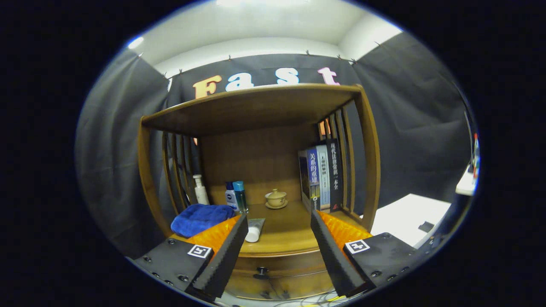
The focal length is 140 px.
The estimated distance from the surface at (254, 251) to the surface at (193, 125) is 0.466 m.
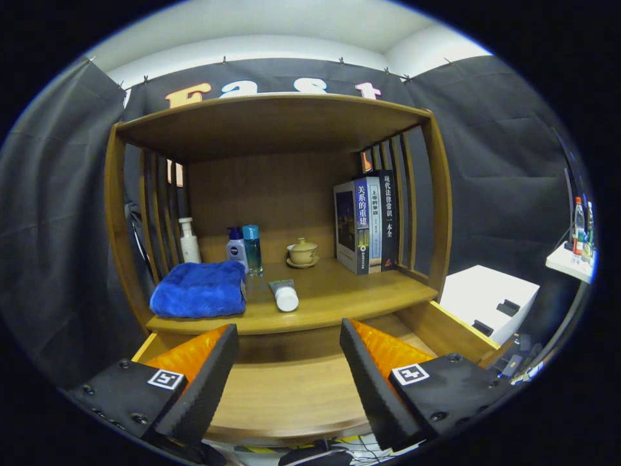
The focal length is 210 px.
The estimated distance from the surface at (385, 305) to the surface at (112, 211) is 0.466 m.
